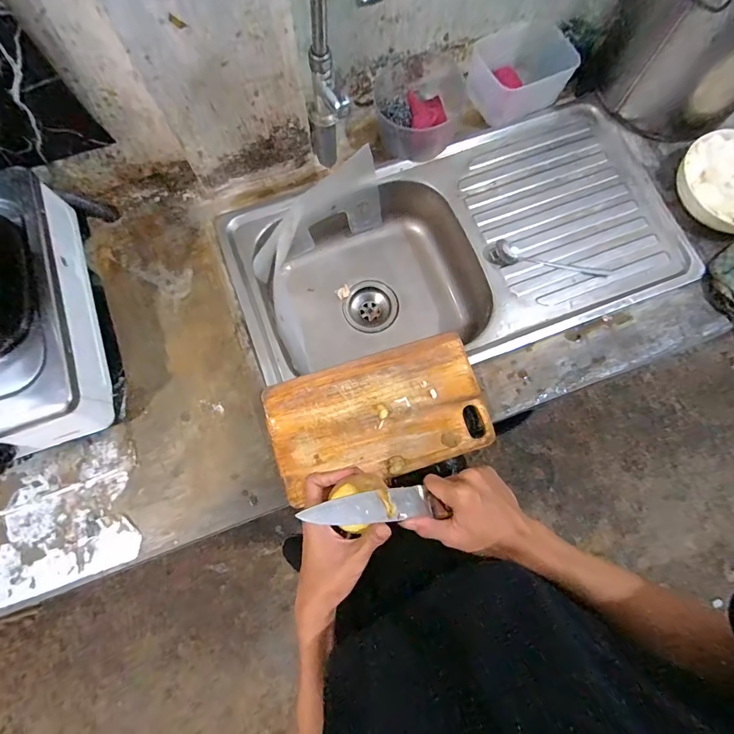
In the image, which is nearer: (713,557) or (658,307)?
(658,307)

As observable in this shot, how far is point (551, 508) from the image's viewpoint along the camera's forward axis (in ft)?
4.10

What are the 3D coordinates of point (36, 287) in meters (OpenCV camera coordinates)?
(-0.438, -0.106, 0.520)

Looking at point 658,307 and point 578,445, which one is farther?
point 578,445

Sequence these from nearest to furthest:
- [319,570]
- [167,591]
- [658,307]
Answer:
1. [319,570]
2. [658,307]
3. [167,591]

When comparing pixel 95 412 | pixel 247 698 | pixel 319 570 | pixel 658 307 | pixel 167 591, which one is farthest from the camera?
pixel 167 591

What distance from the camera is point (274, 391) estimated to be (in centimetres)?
57.8

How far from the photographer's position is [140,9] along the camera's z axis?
406 millimetres

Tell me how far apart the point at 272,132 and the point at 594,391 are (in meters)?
1.26

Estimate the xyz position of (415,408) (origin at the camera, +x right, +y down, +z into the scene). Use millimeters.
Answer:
(73, 61, 586)

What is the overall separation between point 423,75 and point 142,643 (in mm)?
1615

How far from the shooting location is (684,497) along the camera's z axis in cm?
121.1

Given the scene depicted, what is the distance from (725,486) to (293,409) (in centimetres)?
139.1

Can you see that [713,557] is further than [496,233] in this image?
Yes

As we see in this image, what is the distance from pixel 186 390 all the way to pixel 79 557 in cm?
26.9

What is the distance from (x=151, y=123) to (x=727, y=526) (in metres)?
1.74

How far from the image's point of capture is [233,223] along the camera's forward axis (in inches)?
25.77

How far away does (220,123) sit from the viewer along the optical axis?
22.04 inches

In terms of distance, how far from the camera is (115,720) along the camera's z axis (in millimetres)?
1105

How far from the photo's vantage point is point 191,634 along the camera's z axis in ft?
3.89

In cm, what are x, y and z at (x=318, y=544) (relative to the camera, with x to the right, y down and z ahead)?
(-4.8, 17.6, 39.0)

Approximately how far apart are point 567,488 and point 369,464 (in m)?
0.96

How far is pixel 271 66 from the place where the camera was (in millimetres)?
510
